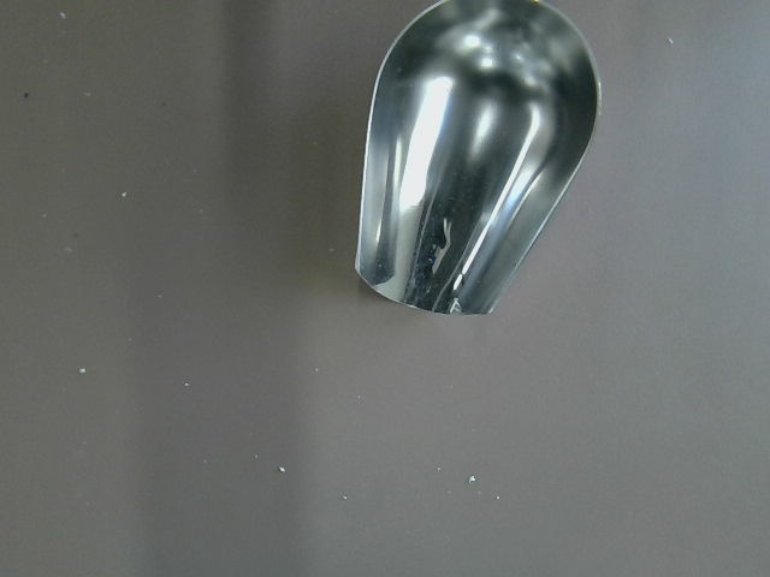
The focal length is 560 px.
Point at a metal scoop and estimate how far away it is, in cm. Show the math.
Location: (485, 107)
Endpoints: (369, 133), (573, 174)
Apparent size = sqrt((573 - 369)^2 + (174 - 133)^2) = 208 px
Real size: about 9.4 cm
Distance from the camera = focal length * real size / apparent size = 560 * 9.4 / 208 = 25.3 cm
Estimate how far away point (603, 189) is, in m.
0.288
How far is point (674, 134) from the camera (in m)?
0.284
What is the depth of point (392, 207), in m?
0.266
